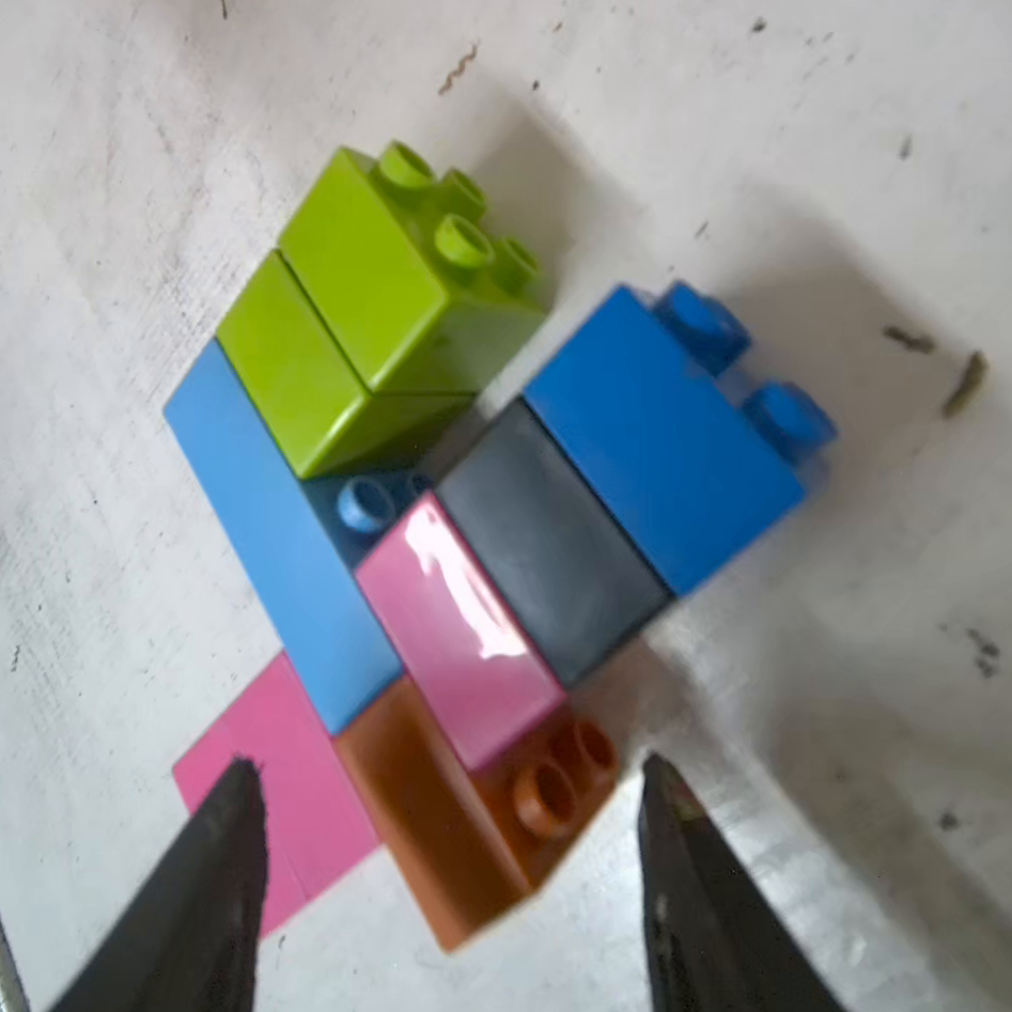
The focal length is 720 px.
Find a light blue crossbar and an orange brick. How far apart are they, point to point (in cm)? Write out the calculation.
Light blue crossbar: pixel (286, 540), depth ≈ 11.6 cm
Orange brick: pixel (463, 839), depth ≈ 9.7 cm
Difference in the image plane ≈ 4.4 cm
Depth difference = 11.6 - 9.7 = 1.9 cm
Total distance = √(difference in the image plane² + depth difference²) = √(4.4² + 1.9²) = 4.8 cm
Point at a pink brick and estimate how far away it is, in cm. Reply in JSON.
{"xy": [452, 631], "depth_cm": 9.9}
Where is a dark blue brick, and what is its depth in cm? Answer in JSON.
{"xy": [650, 438], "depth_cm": 8.7}
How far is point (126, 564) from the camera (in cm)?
18.2
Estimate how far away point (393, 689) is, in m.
0.10
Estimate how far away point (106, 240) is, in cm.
18.5
